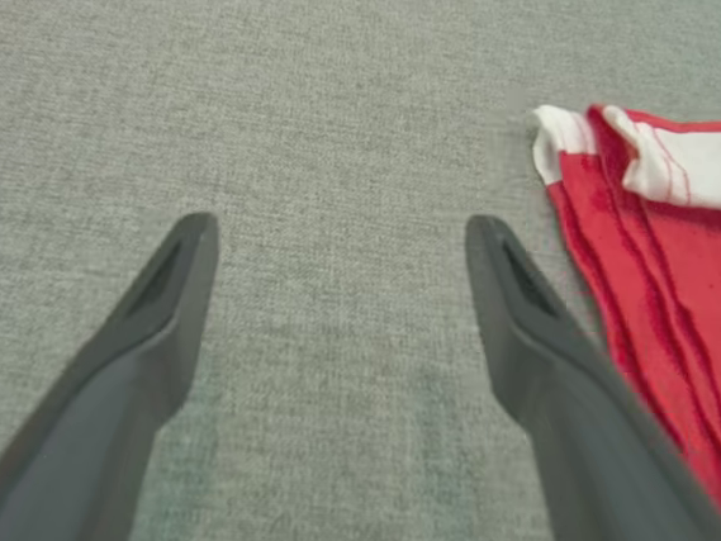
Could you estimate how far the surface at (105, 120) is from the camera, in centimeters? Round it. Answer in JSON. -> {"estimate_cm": 16}
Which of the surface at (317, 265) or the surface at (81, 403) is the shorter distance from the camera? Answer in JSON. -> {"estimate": "surface at (81, 403)"}
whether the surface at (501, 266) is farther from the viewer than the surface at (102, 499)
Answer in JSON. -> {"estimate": true}
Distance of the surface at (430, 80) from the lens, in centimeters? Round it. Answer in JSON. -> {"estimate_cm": 19}
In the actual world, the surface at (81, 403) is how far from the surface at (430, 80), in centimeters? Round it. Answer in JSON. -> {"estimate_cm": 15}
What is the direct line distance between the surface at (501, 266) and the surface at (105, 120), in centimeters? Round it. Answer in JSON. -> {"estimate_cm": 12}
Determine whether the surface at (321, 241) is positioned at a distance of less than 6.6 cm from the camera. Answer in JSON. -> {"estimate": false}
